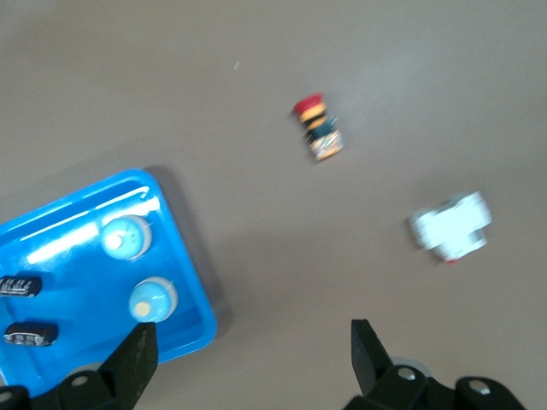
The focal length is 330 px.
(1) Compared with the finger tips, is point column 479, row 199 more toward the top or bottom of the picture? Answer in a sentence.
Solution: Point column 479, row 199 is nearer the top of the picture than the finger tips.
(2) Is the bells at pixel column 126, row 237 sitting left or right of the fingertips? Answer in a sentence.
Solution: Compared with the jaws, the bells at pixel column 126, row 237 are off to the left.
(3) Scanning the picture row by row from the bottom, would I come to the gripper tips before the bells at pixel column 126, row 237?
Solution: Yes.
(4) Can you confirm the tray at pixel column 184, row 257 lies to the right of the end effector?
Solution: no
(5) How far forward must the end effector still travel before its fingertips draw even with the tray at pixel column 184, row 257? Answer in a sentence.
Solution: The approach-axis offset between the TCP and the tray at pixel column 184, row 257 is 272mm.
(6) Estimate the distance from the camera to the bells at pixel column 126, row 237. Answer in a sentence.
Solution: By my estimate, the bells at pixel column 126, row 237 are 433mm from the camera.
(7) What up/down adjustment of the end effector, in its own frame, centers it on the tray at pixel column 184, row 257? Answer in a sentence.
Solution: For the arm to point straight at the tray at pixel column 184, row 257, its up/down shift in the end effector's frame is 40mm down.
